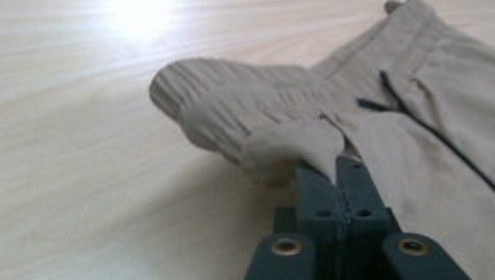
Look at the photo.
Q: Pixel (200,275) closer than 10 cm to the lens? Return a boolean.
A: false
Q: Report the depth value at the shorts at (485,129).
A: 28 cm
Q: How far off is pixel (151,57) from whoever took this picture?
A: 26 cm
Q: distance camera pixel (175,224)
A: 19 cm
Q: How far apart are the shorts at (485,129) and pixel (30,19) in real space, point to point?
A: 33 cm
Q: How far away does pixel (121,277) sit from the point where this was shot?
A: 17 cm
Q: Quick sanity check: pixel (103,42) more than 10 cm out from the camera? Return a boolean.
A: true
